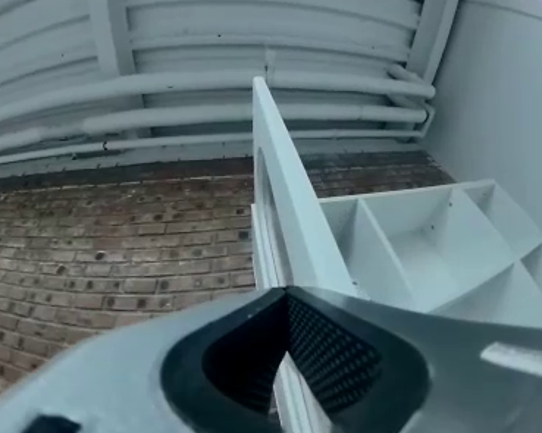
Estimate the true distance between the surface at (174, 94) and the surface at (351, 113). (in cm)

102.5 centimetres or so.

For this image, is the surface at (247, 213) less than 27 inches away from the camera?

no

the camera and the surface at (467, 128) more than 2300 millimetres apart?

no

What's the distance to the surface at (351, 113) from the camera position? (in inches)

The surface at (351, 113) sits about 39.4 inches away.

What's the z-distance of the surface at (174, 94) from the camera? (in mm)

1127 millimetres or so.

